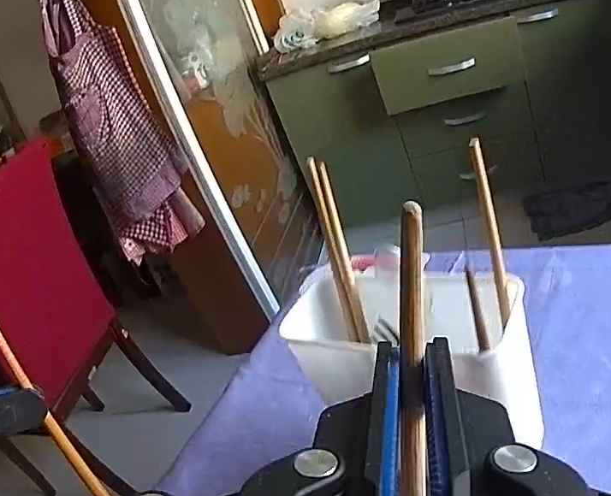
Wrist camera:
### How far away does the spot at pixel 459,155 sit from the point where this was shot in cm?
181

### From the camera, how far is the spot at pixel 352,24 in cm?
184

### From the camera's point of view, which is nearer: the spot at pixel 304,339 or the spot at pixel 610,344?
spot at pixel 304,339

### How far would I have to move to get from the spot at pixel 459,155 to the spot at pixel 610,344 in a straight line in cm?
151

